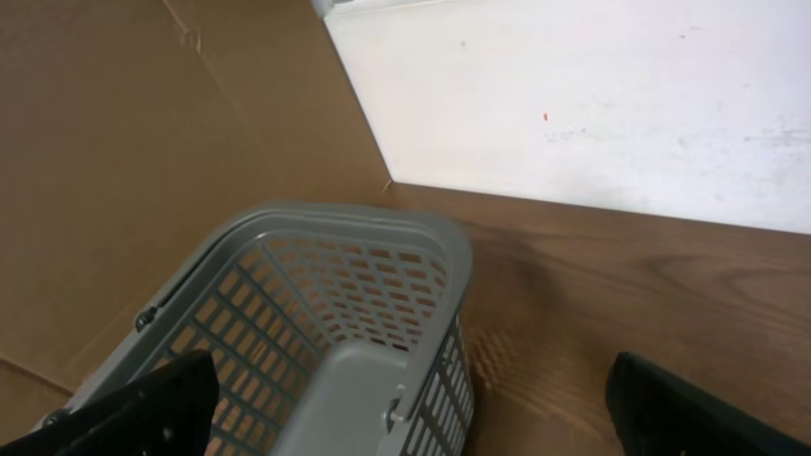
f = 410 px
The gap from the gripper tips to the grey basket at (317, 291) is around 44 cm.
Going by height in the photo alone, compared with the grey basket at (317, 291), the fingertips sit lower.
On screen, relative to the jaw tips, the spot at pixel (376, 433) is lower.
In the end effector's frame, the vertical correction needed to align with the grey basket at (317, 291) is 23 cm down.
